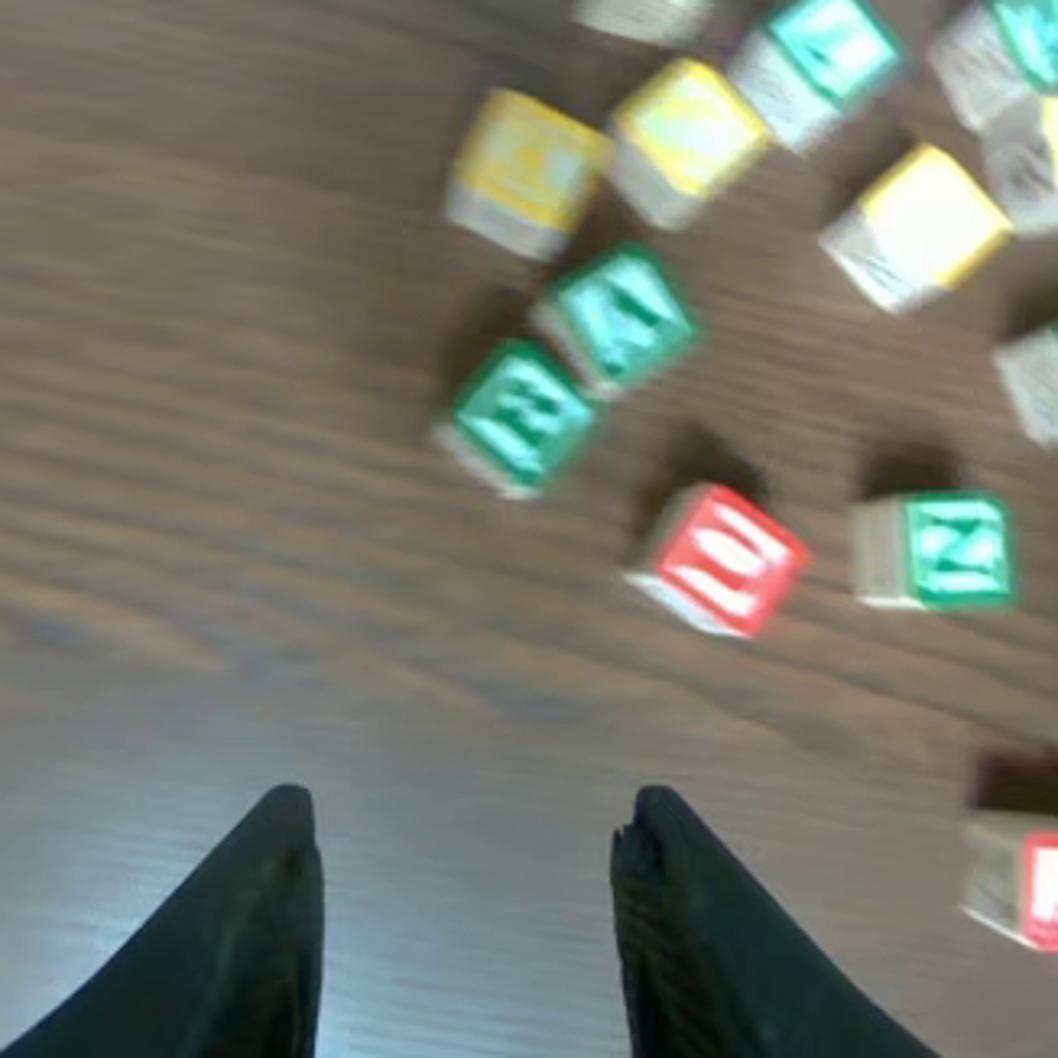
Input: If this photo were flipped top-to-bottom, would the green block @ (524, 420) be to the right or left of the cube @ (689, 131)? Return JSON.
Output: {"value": "left"}
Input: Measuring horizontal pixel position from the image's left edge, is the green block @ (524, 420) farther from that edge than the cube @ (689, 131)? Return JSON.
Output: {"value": "no"}
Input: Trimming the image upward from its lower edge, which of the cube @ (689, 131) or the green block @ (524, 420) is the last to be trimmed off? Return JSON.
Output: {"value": "the cube"}
